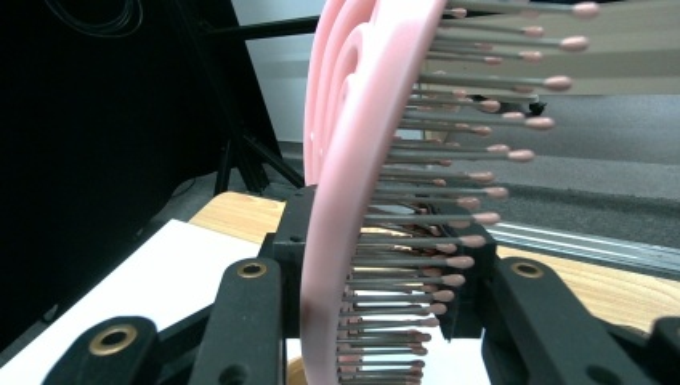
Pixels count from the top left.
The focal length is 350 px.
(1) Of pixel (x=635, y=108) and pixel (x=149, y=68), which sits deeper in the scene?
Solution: pixel (x=635, y=108)
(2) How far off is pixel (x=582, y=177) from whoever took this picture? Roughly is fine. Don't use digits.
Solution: one hundred thirty-one centimetres
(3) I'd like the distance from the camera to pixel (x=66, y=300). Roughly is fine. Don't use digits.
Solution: one hundred twenty-one centimetres
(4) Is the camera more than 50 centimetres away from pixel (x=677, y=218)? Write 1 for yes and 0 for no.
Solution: 1
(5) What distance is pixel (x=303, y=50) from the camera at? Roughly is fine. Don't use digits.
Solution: one hundred thirty-eight centimetres
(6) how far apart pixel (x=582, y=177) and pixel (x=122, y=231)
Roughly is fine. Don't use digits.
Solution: one hundred seventy-six centimetres
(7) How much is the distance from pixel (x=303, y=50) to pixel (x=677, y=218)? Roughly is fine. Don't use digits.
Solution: one hundred forty centimetres
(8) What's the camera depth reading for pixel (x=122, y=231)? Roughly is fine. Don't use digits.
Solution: one hundred thirty-two centimetres
